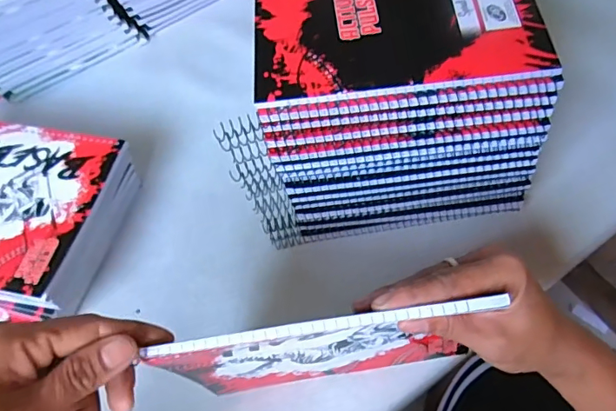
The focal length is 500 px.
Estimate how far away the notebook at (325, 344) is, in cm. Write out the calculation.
Opposite edges: (142, 363), (510, 304)
Actual span ≈ 24.1 cm
Apparent span = √((510 - 142)² + (363 - 304)²) = 373 px
Depth = focal length · actual span / apparent span = 500 · 24.1 / 373 = 32.3 cm
